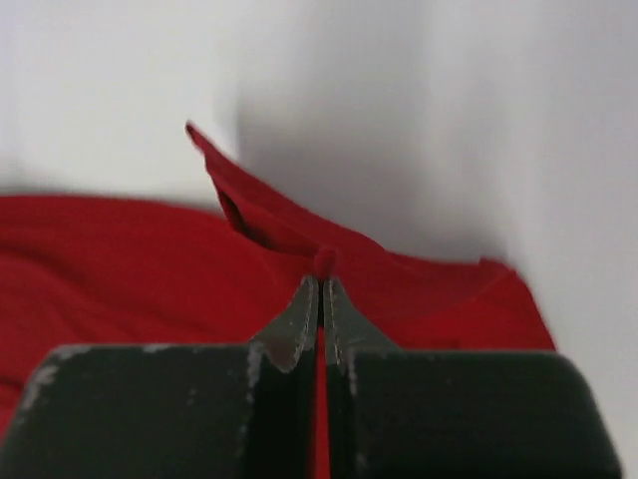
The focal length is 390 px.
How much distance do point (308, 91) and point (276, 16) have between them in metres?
0.063

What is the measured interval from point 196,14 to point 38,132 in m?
0.209

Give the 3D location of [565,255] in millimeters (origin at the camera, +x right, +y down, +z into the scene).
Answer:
(165, 14, 260)

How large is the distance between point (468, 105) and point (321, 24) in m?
0.124

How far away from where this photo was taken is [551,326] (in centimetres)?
27.0

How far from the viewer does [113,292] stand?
0.373 m

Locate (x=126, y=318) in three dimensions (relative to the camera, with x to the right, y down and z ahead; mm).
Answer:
(-200, 82, 370)

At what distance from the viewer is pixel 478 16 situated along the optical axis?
0.255 metres

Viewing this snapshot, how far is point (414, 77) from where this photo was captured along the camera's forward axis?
0.886ft

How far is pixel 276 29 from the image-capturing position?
0.292 m

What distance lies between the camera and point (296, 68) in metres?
0.292

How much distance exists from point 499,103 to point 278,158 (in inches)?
6.57

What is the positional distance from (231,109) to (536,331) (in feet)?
0.959

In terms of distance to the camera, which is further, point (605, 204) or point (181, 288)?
point (181, 288)

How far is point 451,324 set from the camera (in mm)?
289

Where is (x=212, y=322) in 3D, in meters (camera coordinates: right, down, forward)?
(-0.107, 0.080, 0.350)

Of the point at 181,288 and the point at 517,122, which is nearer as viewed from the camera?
the point at 517,122

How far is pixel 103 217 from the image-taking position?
0.369 m

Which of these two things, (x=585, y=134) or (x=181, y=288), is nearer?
(x=585, y=134)

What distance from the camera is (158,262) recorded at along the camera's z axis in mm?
358

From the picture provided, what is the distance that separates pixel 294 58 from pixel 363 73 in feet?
0.184
